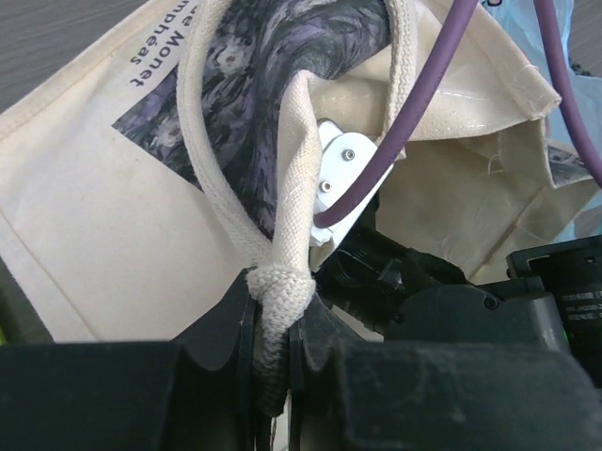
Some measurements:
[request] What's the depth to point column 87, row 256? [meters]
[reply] about 0.231 meters
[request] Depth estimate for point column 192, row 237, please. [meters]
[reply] about 0.238 meters
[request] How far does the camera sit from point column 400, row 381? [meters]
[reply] about 0.033 meters
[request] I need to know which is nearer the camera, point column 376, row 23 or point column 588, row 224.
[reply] point column 376, row 23
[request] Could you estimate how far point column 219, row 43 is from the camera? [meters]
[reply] about 0.214 meters
